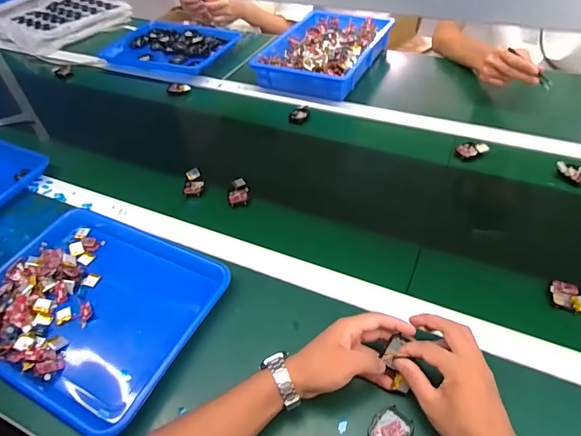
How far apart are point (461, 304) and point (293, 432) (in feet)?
0.965

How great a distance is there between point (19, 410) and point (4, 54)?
1.092m

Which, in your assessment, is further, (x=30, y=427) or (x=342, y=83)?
(x=342, y=83)

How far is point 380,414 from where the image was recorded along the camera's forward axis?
0.435 metres

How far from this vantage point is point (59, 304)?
0.573m

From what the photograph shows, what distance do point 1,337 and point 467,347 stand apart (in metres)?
0.587

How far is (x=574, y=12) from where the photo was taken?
0.261m

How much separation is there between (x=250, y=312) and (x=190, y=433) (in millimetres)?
178

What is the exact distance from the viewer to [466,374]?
379 mm

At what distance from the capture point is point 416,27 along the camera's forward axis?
234.5 centimetres

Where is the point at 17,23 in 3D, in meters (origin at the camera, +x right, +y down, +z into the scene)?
(-0.777, -0.555, 1.173)

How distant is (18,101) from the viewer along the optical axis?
1.371 meters

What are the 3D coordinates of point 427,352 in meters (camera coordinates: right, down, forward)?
(0.144, 0.140, 0.410)

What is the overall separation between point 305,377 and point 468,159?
50.9 cm

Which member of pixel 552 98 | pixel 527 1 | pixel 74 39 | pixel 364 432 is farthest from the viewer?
pixel 74 39

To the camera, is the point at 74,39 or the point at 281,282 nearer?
the point at 281,282

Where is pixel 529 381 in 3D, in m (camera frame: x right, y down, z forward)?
(0.280, 0.191, 0.455)

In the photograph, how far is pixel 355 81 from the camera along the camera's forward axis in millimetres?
889

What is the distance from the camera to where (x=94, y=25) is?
121.7 centimetres

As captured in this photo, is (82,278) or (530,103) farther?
(530,103)

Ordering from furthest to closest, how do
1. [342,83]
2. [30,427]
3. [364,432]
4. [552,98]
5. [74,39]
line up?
1. [74,39]
2. [552,98]
3. [342,83]
4. [30,427]
5. [364,432]

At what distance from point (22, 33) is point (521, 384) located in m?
1.452

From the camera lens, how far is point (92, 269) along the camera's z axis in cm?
61.4
